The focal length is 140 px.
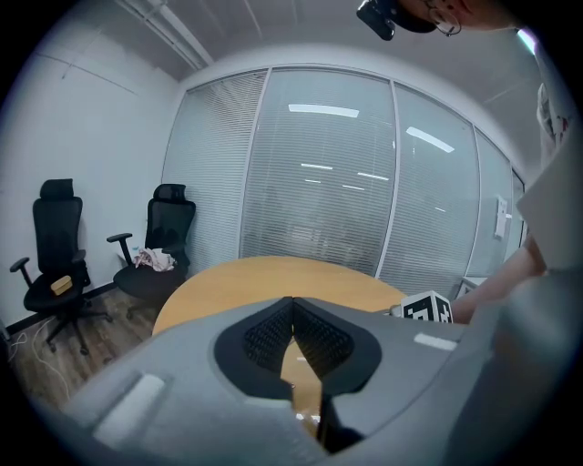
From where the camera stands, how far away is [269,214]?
3.318ft

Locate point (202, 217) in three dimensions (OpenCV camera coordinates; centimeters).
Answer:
(-80.5, -12.5, 111.7)

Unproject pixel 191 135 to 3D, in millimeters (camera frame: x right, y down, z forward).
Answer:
(-1002, -964, 1031)

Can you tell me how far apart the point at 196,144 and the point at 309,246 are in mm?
1411

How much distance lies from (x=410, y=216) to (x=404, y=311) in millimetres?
1000

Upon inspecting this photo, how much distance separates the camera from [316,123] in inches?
34.15

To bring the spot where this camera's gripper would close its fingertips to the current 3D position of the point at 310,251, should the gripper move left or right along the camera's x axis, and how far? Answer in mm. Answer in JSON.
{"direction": "right", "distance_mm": 128}

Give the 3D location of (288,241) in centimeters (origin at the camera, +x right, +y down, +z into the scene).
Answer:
(-2.4, 8.0, 101.3)

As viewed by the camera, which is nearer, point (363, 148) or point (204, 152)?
point (363, 148)

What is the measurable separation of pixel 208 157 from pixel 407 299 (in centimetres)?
148.6

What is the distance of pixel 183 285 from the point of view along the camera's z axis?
403 mm

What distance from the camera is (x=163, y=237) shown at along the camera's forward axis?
987 millimetres

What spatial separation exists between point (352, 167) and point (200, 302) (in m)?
1.107

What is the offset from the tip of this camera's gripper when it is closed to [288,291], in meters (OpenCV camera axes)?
(-0.021, 0.187, 0.405)

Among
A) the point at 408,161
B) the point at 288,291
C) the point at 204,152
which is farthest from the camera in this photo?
the point at 204,152

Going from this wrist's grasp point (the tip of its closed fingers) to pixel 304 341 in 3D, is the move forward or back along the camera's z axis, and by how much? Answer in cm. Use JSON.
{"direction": "back", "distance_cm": 2.0}

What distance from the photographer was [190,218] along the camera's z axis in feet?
3.456

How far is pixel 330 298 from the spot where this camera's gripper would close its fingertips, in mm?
465

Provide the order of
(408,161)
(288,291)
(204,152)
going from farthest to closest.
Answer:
(204,152), (408,161), (288,291)

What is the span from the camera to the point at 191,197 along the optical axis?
111.0 cm

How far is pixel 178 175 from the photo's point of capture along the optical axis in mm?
1107

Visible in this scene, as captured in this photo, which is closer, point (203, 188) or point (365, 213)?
point (365, 213)

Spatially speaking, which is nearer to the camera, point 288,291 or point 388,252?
point 288,291

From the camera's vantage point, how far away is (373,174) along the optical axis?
852mm

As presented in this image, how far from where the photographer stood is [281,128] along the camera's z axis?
0.913 meters

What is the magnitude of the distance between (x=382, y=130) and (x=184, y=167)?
5.819 ft

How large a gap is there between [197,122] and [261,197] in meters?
1.114
